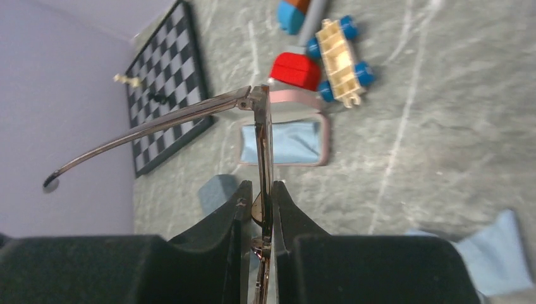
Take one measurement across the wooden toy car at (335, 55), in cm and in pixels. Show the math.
Physical size ≈ 11.6 cm
Opposite edges: (323, 20), (353, 104)
Size in pixels = √((353 - 323)² + (104 - 20)²) = 89 px
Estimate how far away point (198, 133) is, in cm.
53.8
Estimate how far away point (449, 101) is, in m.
0.275
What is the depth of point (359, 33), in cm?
34.3
